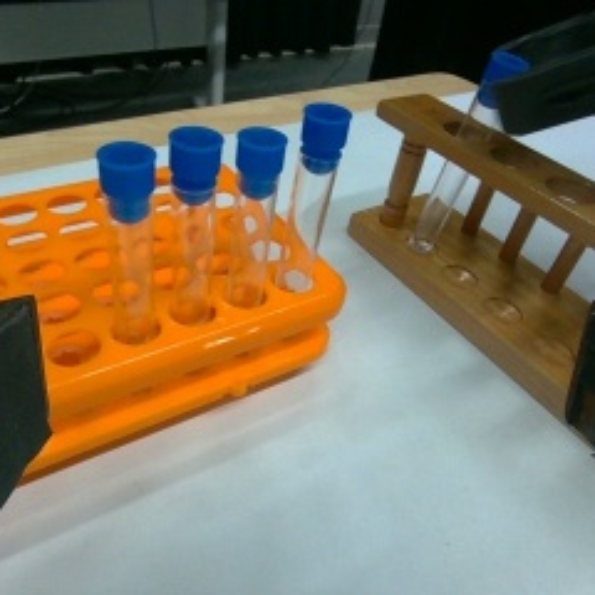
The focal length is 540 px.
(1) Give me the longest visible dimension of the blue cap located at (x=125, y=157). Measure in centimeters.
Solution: ~2.2cm
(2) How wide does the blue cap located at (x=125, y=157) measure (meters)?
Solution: ~0.015m
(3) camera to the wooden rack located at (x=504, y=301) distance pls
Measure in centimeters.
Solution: ~27.8cm
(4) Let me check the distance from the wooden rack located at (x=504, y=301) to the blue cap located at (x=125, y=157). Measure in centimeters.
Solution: ~21.3cm
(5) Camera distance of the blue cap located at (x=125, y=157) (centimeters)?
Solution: ~14.9cm
